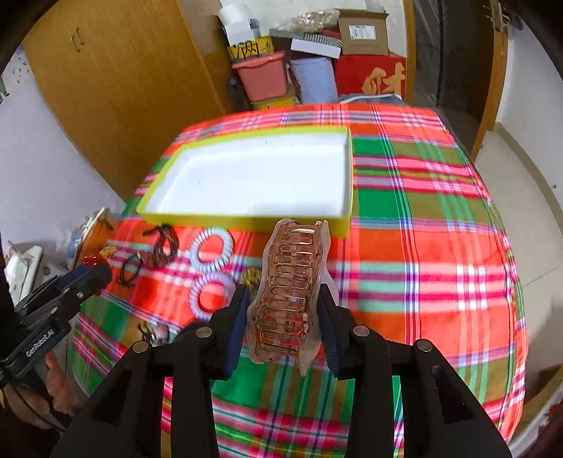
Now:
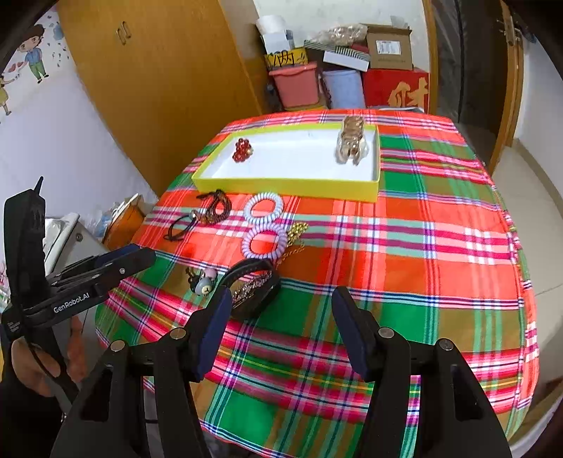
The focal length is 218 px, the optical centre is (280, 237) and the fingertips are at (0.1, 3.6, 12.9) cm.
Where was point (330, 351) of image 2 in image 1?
[290, 423]
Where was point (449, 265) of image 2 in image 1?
[434, 318]
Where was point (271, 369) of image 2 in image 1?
[234, 435]
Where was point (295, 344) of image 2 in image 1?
[253, 415]
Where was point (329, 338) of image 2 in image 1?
[290, 410]
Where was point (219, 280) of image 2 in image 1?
[171, 341]
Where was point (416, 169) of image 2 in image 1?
[397, 184]
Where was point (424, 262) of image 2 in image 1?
[404, 317]
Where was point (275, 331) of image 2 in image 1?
[232, 402]
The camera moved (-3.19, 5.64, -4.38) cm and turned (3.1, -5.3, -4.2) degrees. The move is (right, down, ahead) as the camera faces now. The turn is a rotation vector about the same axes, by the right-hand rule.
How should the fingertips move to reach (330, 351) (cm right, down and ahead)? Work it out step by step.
Match in image 1: (290, 423)
Lens distortion: too large to triangulate
Depth ≈ 15.5 cm
Right of the camera ≈ 4.0 cm
Down from the camera ≈ 9.2 cm
From the fingertips = (right, down, depth) − fingertips = (4.0, 9.2, 15.5) − (0.1, 3.6, 12.9) = (3.9, 5.6, 2.6) cm
Would closing now pinch that exact spot? no
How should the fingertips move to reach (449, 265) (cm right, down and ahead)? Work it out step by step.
Match in image 1: (434, 318)
Lens distortion: too large to triangulate
Depth ≈ 16.4 cm
Right of the camera ≈ 16.6 cm
Down from the camera ≈ 2.8 cm
From the fingertips = (right, down, depth) − fingertips = (16.6, 2.8, 16.4) − (0.1, 3.6, 12.9) = (16.5, -0.8, 3.5) cm
Would closing now pinch that exact spot? no
